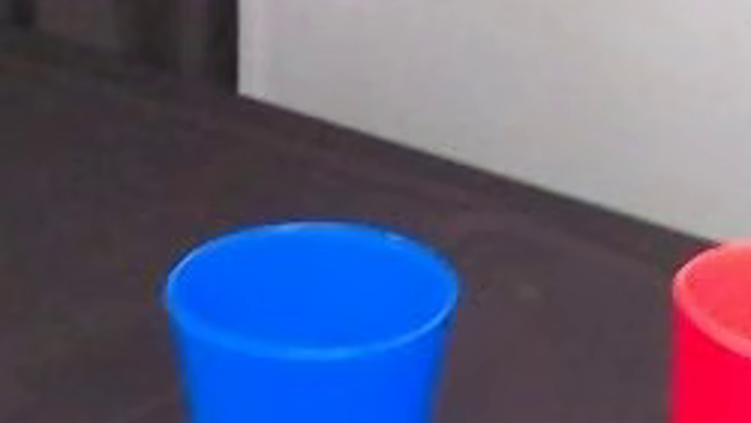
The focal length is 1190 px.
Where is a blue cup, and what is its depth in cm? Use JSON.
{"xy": [310, 322], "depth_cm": 29.9}
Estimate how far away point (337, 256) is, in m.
0.291
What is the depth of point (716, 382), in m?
0.255
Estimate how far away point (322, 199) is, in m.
0.512
